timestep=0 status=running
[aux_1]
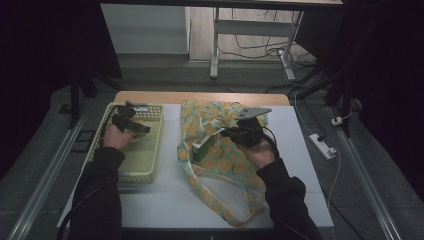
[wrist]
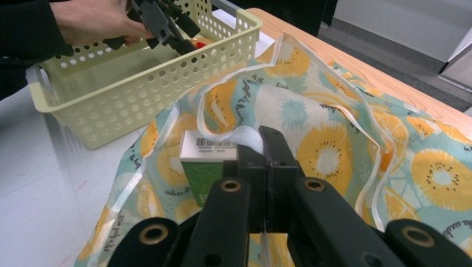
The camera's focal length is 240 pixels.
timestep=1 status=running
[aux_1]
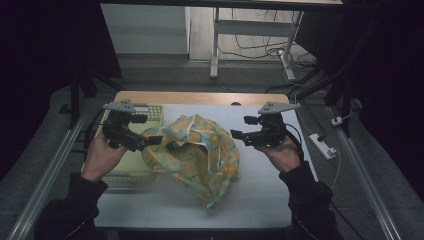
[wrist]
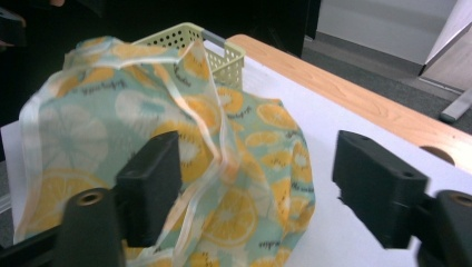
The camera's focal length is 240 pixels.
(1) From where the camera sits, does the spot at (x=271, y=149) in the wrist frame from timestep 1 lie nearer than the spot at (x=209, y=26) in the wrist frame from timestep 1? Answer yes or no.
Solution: Yes
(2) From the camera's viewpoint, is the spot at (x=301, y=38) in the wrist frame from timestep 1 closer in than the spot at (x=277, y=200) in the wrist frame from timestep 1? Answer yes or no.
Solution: No
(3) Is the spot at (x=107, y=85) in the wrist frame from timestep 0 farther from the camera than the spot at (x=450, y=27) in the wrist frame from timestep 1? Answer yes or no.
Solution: No
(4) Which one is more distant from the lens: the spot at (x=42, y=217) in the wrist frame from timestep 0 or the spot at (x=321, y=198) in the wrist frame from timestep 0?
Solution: spot at (x=42, y=217) in the wrist frame from timestep 0
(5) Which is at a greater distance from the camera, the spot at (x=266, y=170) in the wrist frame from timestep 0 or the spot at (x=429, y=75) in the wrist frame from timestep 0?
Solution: spot at (x=429, y=75) in the wrist frame from timestep 0
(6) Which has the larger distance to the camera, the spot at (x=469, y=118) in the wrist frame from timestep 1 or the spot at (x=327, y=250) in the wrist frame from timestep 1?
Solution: spot at (x=469, y=118) in the wrist frame from timestep 1
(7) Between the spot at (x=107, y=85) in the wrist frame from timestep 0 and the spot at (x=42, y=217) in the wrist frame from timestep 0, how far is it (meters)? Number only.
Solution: 0.22
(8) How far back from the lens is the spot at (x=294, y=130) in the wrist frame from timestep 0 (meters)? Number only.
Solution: 0.17
